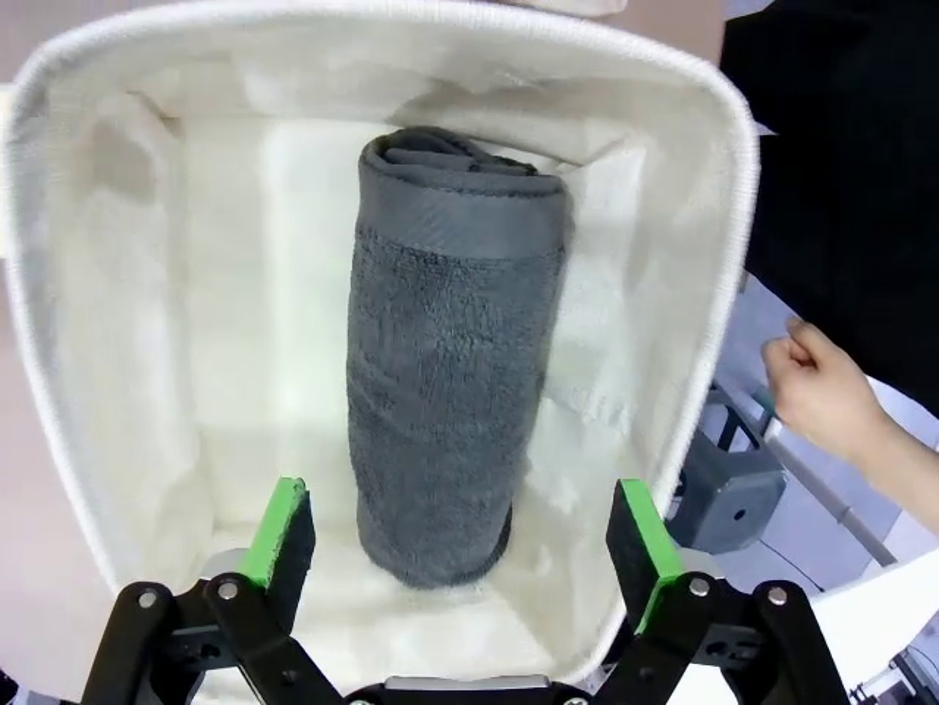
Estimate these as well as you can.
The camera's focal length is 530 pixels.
What would you say the width of the grey towel is?
82 millimetres wide.
Quick one: depth of the grey towel?
I'd say 191 millimetres.
